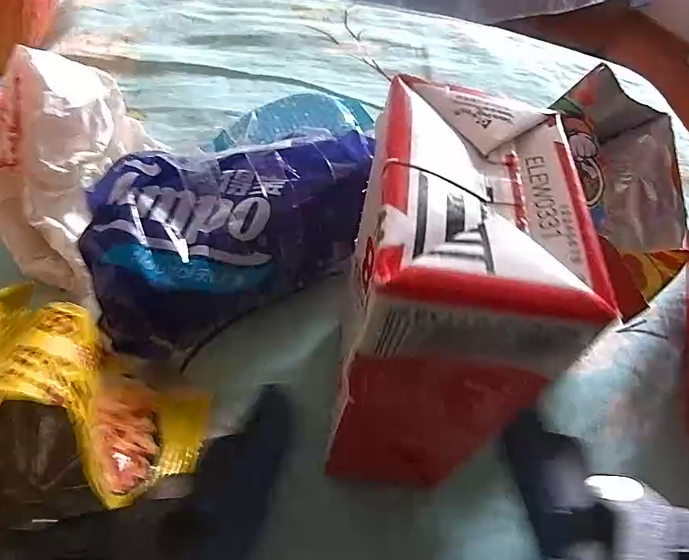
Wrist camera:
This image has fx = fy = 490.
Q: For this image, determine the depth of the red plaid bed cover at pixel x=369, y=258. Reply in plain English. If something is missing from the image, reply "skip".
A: skip
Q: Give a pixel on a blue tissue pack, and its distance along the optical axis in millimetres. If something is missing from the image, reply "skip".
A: x=222, y=231, 116 mm
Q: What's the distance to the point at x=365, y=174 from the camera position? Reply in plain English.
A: Measured from the camera, the point at x=365, y=174 is 134 mm away.
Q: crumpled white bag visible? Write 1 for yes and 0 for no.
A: 1
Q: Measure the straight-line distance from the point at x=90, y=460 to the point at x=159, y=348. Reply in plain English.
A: The real-world distance between the point at x=90, y=460 and the point at x=159, y=348 is approximately 45 mm.
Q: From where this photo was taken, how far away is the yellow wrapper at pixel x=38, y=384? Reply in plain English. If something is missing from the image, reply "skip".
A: The yellow wrapper at pixel x=38, y=384 is at a depth of 68 mm.
